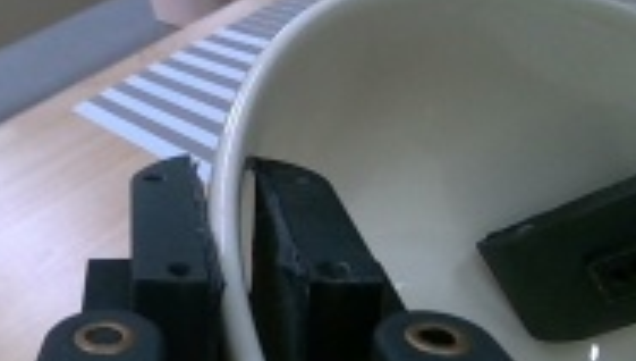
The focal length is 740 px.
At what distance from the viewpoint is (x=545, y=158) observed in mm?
179

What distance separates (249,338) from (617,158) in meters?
0.121

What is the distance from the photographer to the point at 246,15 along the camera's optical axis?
0.620 m

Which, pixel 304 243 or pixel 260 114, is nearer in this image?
pixel 304 243

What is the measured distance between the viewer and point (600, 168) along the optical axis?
0.584 feet

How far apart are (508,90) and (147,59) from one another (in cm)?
44.6

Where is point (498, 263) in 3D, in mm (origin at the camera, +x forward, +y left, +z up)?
(148, -32, -16)

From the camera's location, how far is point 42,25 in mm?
1658

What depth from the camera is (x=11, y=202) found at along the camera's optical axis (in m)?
0.432

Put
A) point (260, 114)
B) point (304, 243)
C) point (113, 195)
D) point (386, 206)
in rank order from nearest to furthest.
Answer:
point (304, 243) → point (260, 114) → point (386, 206) → point (113, 195)

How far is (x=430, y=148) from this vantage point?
0.176 m

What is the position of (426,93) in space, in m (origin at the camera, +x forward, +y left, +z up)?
(0.173, -0.023, 0.019)

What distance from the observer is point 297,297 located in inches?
3.15

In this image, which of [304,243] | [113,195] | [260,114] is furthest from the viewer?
[113,195]

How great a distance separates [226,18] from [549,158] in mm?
482

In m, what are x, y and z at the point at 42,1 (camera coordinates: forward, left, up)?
(1.638, 0.641, 0.420)

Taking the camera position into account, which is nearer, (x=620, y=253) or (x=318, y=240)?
(x=318, y=240)

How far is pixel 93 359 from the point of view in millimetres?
65

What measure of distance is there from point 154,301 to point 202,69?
1.588 feet

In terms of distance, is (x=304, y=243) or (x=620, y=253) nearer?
(x=304, y=243)

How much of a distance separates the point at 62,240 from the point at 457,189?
27.8cm

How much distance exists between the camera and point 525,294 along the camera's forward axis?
0.145 metres
